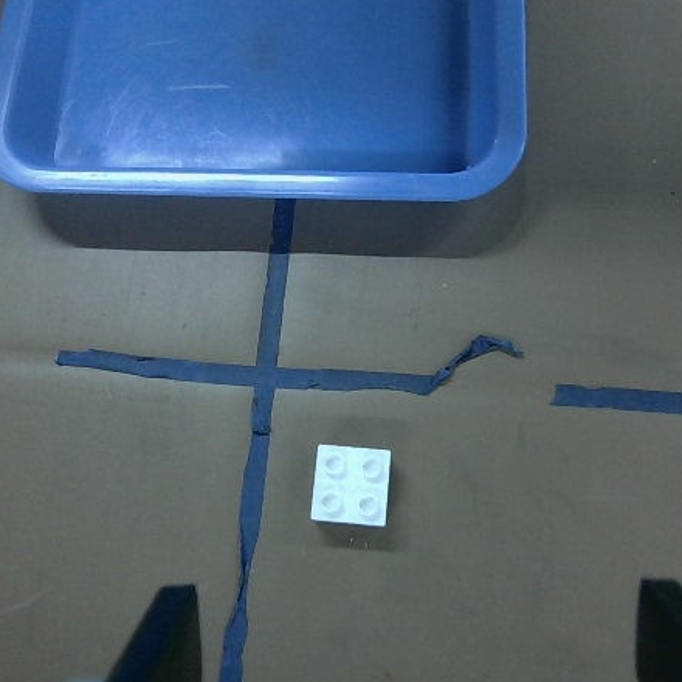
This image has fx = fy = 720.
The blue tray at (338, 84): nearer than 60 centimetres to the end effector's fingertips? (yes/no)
Yes
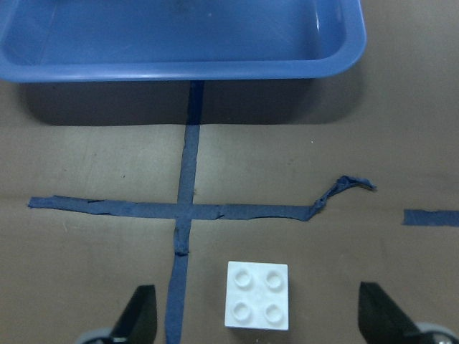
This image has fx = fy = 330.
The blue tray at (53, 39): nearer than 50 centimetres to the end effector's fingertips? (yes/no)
Yes
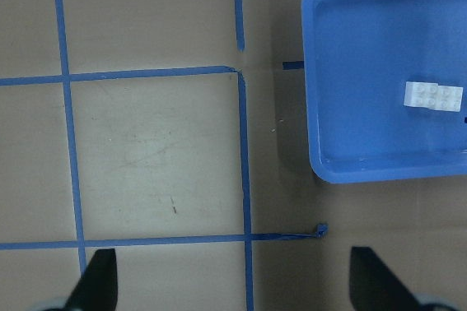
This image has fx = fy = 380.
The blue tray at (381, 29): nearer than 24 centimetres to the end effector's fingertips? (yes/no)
No
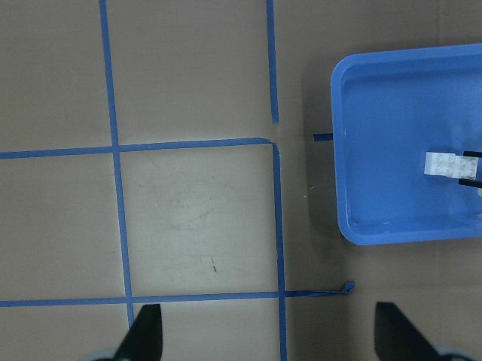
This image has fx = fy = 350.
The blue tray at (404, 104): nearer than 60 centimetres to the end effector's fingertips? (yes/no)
Yes
